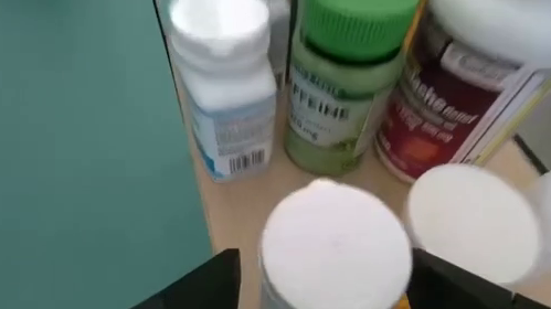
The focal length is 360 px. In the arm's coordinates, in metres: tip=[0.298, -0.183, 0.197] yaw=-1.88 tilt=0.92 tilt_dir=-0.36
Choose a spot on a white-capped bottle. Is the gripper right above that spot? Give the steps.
White-capped bottle: pixel (336, 272)
Where the gripper would land: (321, 261)
Error right in the picture ≈ -0.001 m
Error up in the picture ≈ -0.013 m
Picture right, in the arm's axes = (cos(yaw), sin(yaw)) = (cos(-1.88), sin(-1.88)) = (-0.304, -0.953)
Picture up, in the arm's axes = (-sin(yaw), cos(yaw)) = (0.953, -0.304)
Move = error right · picture right + error up · picture up = -0.001 · (-0.304, -0.953) + (-0.013) · (0.953, -0.304) = (-0.012, 0.005) m
New position = tip + move = (0.298, -0.183) + (-0.012, 0.005) = (0.286, -0.178) m
Distance to move = √((-0.012)² + 0.005²) = 0.013 m
Lined up (within 0.02 m)? 0.013 < 0.02, so yes
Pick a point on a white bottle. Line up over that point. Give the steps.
White bottle: pixel (221, 83)
Where the gripper would land: (321, 261)
Error right in the picture ≈ -0.037 m
Error up in the picture ≈ 0.073 m
Picture right, in the arm's axes = (cos(yaw), sin(yaw)) = (cos(-1.88), sin(-1.88)) = (-0.304, -0.953)
Picture up, in the arm's axes = (-sin(yaw), cos(yaw)) = (0.953, -0.304)
Move = error right · picture right + error up · picture up = -0.037 · (-0.304, -0.953) + 0.073 · (0.953, -0.304) = (0.081, 0.013) m
New position = tip + move = (0.298, -0.183) + (0.081, 0.013) = (0.379, -0.170) m
Distance to move = √(0.081² + 0.013²) = 0.082 m
Already lined up (within 0.02 m)? 0.082 ≥ 0.02, so no
